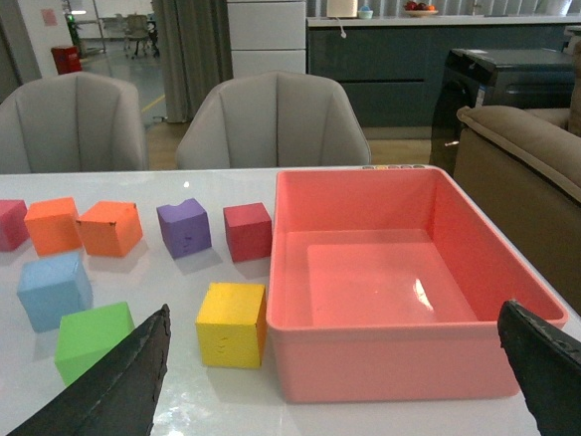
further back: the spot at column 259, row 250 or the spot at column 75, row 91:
The spot at column 75, row 91.
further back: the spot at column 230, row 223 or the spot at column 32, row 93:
The spot at column 32, row 93.
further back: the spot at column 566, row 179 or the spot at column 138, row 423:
The spot at column 566, row 179.
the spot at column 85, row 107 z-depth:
1058 millimeters.
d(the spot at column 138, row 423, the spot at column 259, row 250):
485 millimeters.
